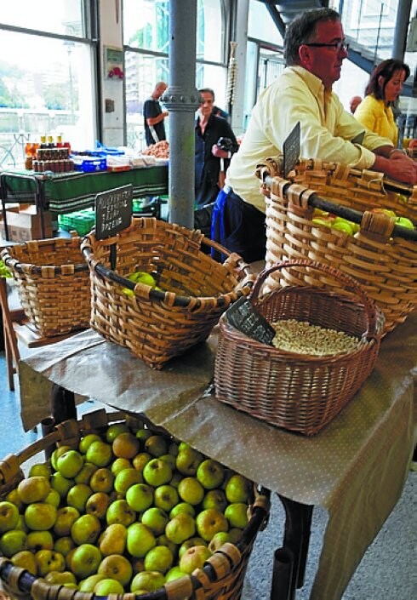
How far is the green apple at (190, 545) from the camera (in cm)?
98.2
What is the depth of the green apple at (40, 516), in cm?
101.6
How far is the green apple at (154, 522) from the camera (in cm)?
102.1
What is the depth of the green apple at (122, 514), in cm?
103.6
